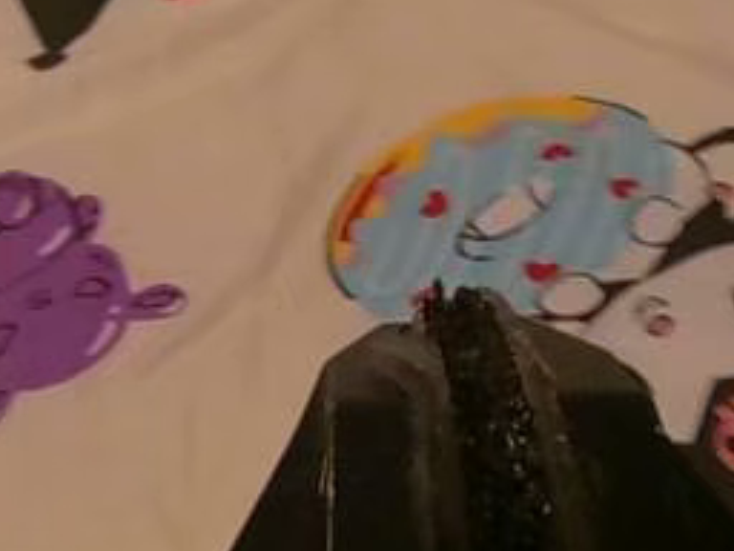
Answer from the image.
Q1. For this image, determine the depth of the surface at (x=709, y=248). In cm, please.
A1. 44.7 cm

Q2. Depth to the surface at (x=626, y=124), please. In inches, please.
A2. 19.4 in

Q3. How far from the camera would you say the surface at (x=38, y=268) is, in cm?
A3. 47.3 cm

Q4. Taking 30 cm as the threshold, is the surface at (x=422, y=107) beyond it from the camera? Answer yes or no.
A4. Yes

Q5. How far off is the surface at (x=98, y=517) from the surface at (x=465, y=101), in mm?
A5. 237 mm

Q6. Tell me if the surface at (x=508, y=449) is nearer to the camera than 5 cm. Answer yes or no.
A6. No

